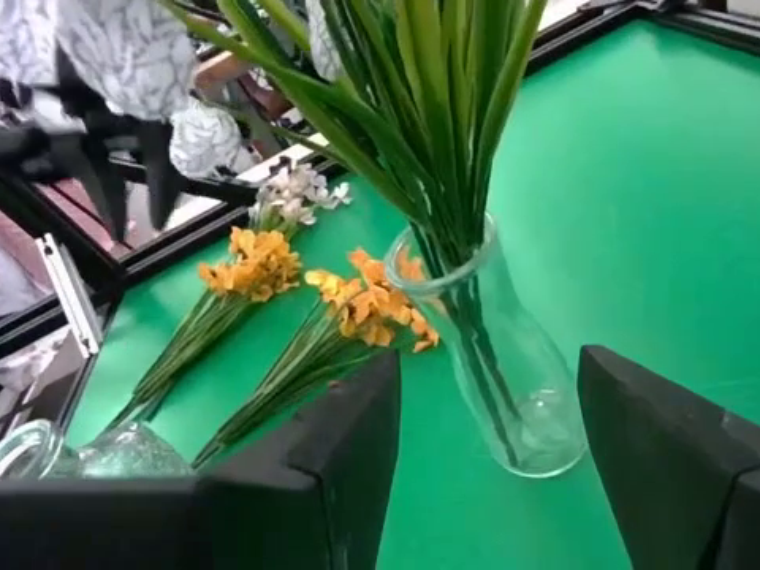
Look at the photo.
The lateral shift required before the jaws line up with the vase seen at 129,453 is 17.4 cm to the left.
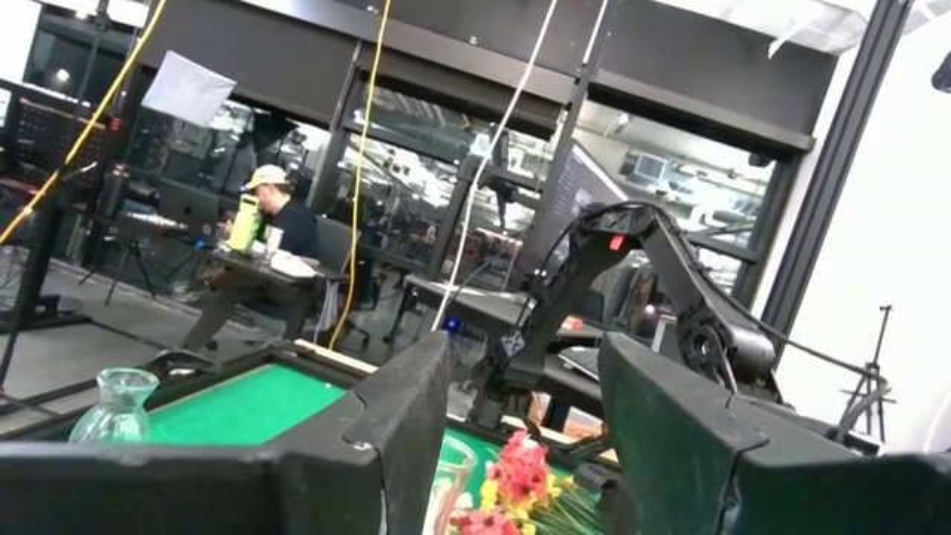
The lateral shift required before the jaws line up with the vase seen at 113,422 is 27.1 cm to the left.
